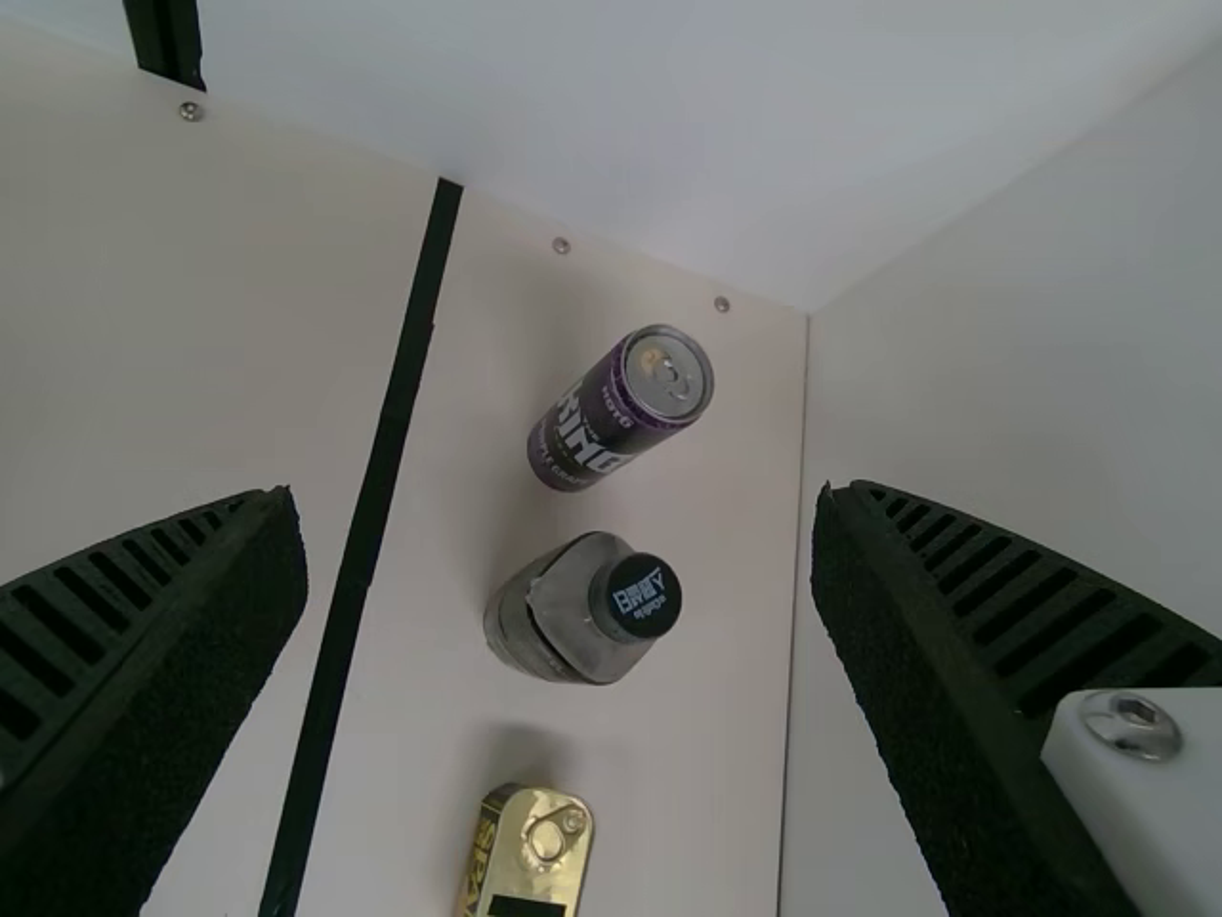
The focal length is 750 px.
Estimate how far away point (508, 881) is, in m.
0.389
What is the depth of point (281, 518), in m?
0.099
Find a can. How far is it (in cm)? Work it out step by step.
Position in the image: (646, 390)
Opposite edges: (585, 375), (650, 446)
Span in the image = √((650 - 585)² + (446 - 375)²) = 96 px
Physical span ≈ 5.2 cm
Distance from the camera = focal length × physical span / span in the image = 750 × 5.2 / 96 = 40.6 cm
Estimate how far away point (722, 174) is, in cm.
50.7
